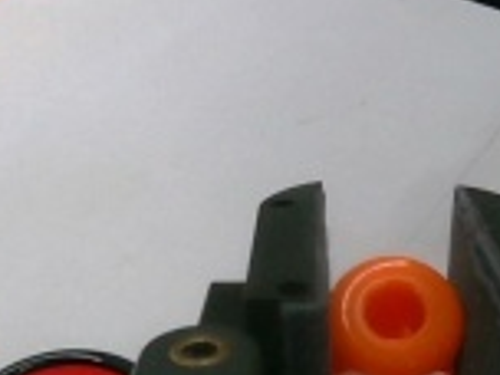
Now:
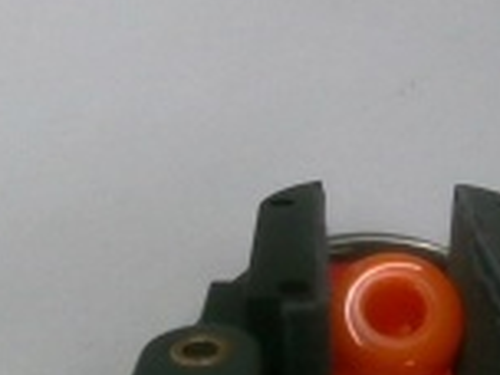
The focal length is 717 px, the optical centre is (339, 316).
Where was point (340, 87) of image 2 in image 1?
[80, 265]
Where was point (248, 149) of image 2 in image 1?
[13, 306]
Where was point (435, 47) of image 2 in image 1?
[147, 239]
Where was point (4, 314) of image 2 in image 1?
out of view
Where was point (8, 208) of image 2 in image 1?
out of view
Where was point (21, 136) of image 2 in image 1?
out of view
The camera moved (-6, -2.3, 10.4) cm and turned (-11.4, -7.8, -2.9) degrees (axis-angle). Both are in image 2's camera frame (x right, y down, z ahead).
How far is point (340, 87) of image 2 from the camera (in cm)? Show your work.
In image 1: (80, 265)
Lens distortion: small
With the camera's turn undone = (80, 265) rotated by (11.4, 7.8, 2.9) degrees = (185, 112)
Shift in x = 185 - 340 = -155 px
Pixels from centre = 185 - 339 = -154 px
Depth = (focal length × move right - pixels from centre × move ahead) / shift = (717 × (-6) - (-154) × 10.4) / (-155) = (-4302 - (-1601.6)) / (-155) = -2700.4 / (-155) = 17.4 cm
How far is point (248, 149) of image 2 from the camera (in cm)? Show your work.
In image 1: (13, 306)
Lens distortion: small
With the camera's turn undone = (13, 306) rotated by (11.4, 7.8, 2.9) degrees = (123, 151)
Shift in x = 123 - 248 = -125 px
Pixels from centre = 123 - 339 = -216 px
Depth = (focal length × move right - pixels from centre × move ahead) / shift = (717 × (-6) - (-216) × 10.4) / (-125) = (-4302 - (-2246.4)) / (-125) = -2055.6 / (-125) = 16.4 cm
